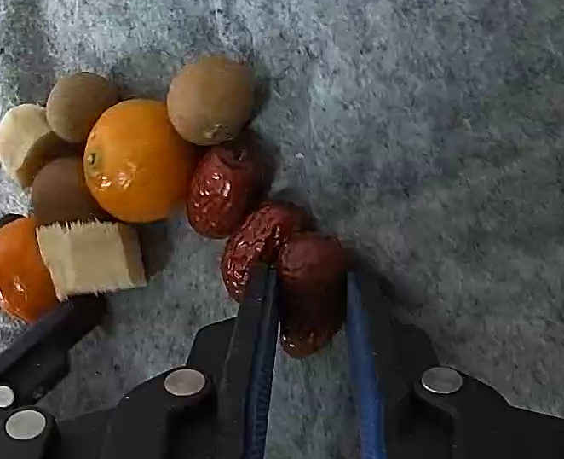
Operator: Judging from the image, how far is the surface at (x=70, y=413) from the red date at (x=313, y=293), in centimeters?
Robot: 10.8
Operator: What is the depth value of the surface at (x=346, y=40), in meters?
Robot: 0.111
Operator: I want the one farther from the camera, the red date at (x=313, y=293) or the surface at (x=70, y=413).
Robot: surface at (x=70, y=413)
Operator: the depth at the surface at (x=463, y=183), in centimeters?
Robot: 10.9
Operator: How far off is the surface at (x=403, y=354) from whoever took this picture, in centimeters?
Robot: 9.1
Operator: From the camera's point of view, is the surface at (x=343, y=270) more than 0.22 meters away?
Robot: no
